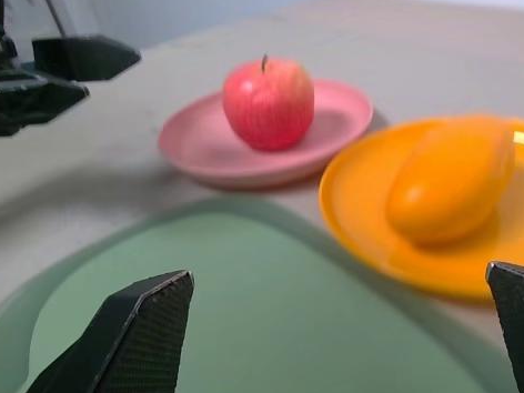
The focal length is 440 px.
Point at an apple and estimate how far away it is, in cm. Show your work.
Pixel: (269, 93)
Edges: (268, 58), (268, 150)
Size in pixels = 150 - 58 = 92 px
Real size ≈ 7.2 cm
Distance = focal length * real size / size in pixels = 440 * 7.2 / 92 = 34.4 cm
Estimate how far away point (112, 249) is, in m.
0.303
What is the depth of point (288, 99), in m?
0.342
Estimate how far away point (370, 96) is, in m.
0.446
